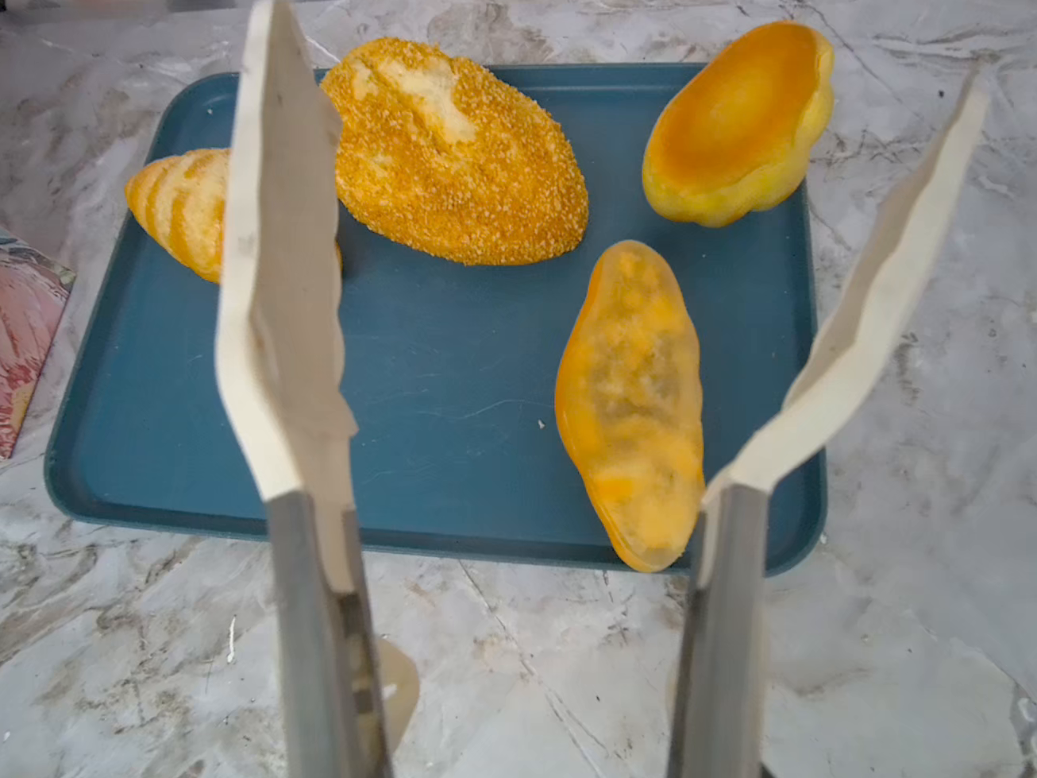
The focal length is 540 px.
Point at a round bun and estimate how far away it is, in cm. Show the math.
Location: (738, 125)
Edge pixels: (677, 94), (810, 155)
Size in pixels = sqrt((810 - 677)^2 + (155 - 94)^2) = 146 px
Real size ≈ 6.8 cm
Distance = focal length * real size / size in pixels = 540 * 6.8 / 146 = 25.2 cm
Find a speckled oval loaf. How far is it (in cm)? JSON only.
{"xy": [452, 153], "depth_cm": 24.9}
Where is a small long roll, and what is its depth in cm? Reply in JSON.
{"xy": [631, 402], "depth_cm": 21.8}
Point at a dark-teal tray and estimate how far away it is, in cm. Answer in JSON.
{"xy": [456, 434], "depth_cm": 26.3}
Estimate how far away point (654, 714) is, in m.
0.226
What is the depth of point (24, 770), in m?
0.244
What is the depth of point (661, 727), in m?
0.225
